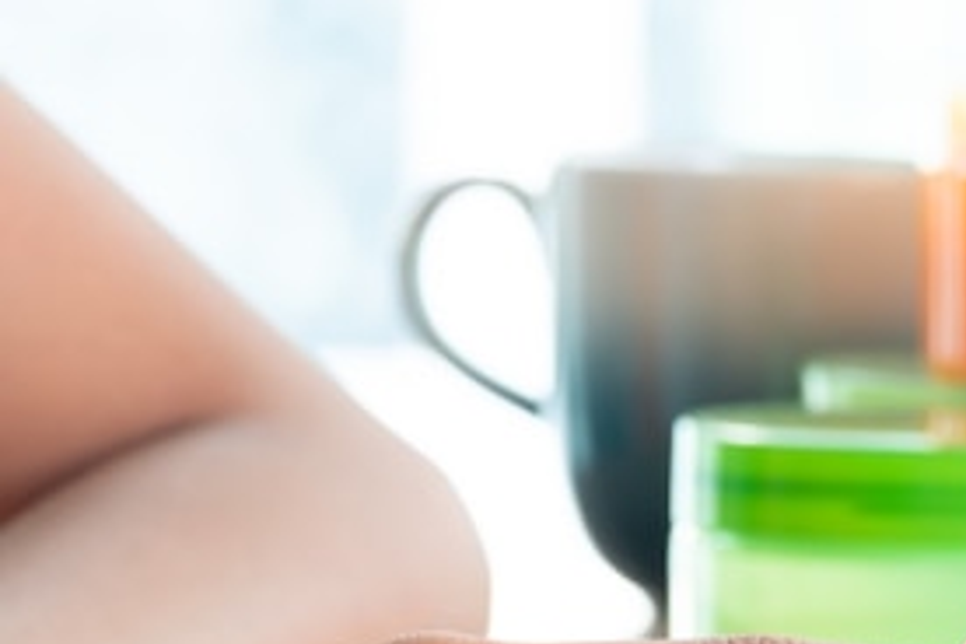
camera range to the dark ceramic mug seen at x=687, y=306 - 125 cm
